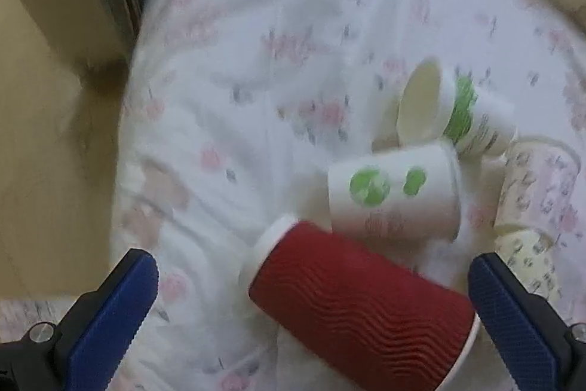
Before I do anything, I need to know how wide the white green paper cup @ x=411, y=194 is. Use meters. 0.056
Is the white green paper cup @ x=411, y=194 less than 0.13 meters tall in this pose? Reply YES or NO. YES
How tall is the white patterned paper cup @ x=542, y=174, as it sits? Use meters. 0.063
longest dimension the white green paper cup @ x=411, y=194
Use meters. 0.082
